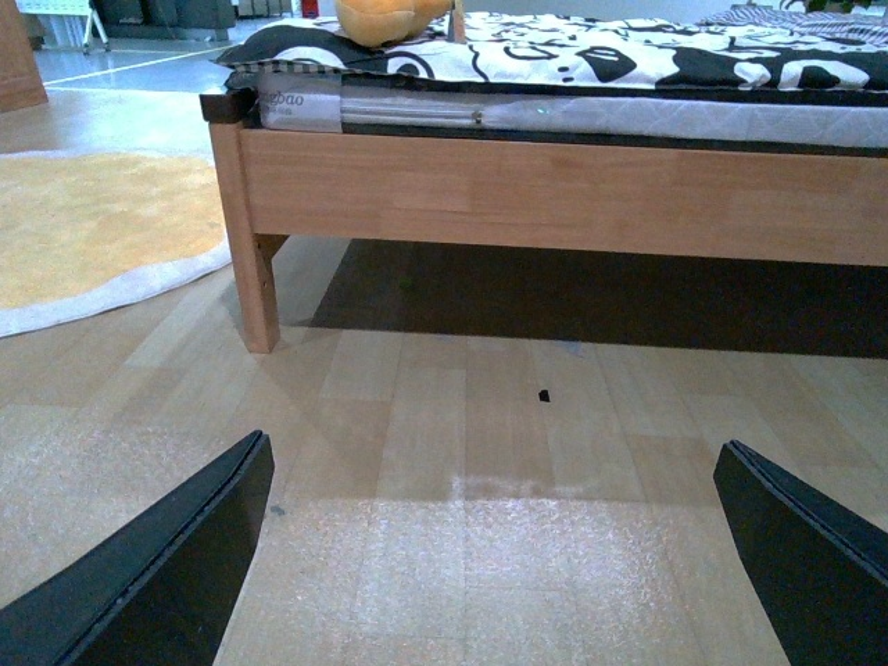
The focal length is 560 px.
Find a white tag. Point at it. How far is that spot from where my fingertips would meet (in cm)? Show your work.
Where the fingertips would meet: at (492, 457), depth ≈ 10.2 cm
White tag: at (303, 103), depth ≈ 78.0 cm
Ahead = object depth − fingertip depth = 78.0 − 10.2 = 67.8 cm
Right of the fingertips ≈ -20.8 cm
Down from the fingertips ≈ -35.8 cm
Total distance = √(ahead² + right² + down²) = √(67.8² + (-20.8)² + (-35.8)²) = 79.4 cm
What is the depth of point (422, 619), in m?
0.606
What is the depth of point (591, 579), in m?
0.657
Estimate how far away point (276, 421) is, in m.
0.423
